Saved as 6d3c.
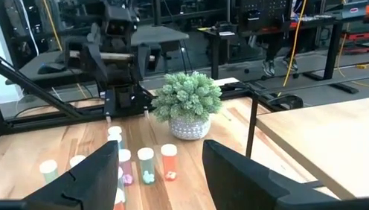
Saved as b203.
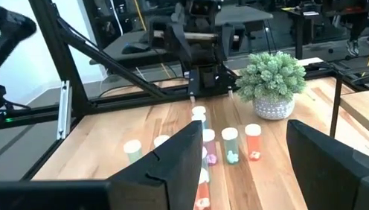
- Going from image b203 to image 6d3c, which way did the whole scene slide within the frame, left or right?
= left
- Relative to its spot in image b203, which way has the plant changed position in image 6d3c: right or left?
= left
